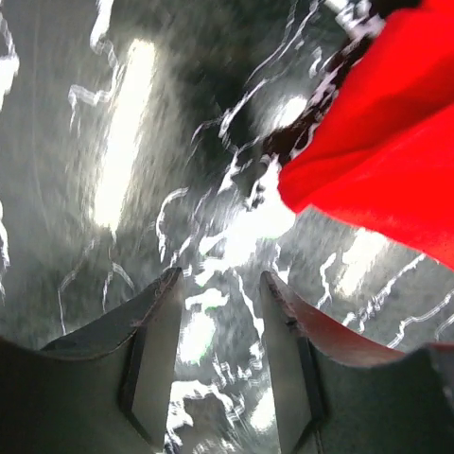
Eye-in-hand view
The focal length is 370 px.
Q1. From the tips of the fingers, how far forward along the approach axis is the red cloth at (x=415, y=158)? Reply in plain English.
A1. Looks like 22 mm.

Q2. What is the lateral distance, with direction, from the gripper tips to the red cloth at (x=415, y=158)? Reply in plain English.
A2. It's 69 mm to the right.

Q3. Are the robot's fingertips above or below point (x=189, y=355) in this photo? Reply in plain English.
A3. The robot's fingertips appear above point (x=189, y=355) in the photo.

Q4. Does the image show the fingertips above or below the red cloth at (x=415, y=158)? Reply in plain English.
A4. In the image, the fingertips are below the red cloth at (x=415, y=158).

